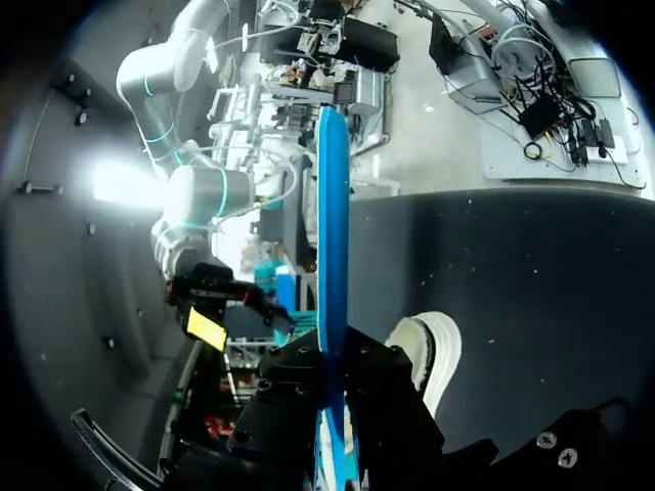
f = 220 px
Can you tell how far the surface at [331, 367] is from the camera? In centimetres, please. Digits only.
8.1
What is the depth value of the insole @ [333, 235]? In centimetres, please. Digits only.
7.7
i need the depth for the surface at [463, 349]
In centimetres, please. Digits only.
18.4
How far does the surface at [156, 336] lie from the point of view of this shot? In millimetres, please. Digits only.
2766
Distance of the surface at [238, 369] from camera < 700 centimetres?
Yes.
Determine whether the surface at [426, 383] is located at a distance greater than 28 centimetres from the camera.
No.
